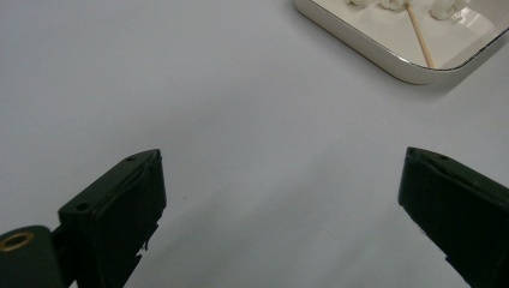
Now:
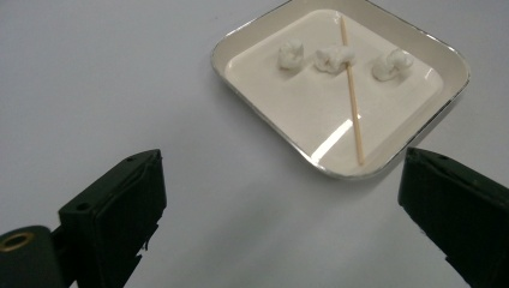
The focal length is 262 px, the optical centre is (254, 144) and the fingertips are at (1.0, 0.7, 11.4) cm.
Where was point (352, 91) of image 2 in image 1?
[415, 23]
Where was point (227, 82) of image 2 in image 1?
[306, 3]
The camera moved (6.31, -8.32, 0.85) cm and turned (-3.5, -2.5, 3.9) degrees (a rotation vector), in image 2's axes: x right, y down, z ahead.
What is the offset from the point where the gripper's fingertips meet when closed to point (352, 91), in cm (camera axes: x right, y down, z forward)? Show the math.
Match in image 1: (415, 23)
Lens distortion: small
Without the rotation = (415, 23) rotated by (3.5, 2.5, -3.9) degrees = (427, -13)
Parallax in y = -13 - 91 = -104 px
Pixels from centre = -13 - 144 = -157 px
Depth = (focal length · move down - pixels from centre · move ahead) / parallax = (262 · (-8.32) - (-157) · 0.85) / (-104) = (-2179.84 - (-133.45)) / (-104) = -2046.39 / (-104) = 19.7 cm
Right of the camera = (x - centre x) · depth / focal length = (352 - 254) · 19.7 / 262 = 7.4 cm
Down from the camera = (y - centre y) · depth / focal length = (91 - 144) · 19.7 / 262 = -4.0 cm
From the fingertips = (right, down, depth) - fingertips = (7.4, -4.0, 19.7) - (1.0, 0.7, 11.4) = (6.4, -4.7, 8.3) cm
Would the fingertips close on that exact spot? no
